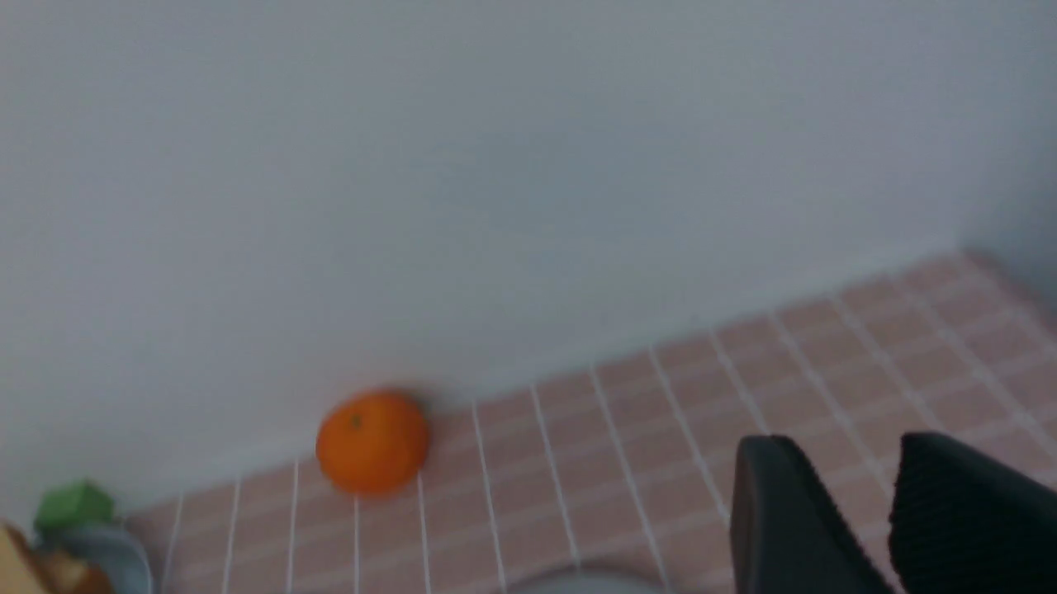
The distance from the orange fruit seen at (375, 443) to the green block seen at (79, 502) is 24.9 cm.
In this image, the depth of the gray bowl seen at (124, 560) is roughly 55.4 cm.
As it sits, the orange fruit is 6.1 cm tall.
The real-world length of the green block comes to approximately 5.7 cm.
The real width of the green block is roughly 3.4 cm.
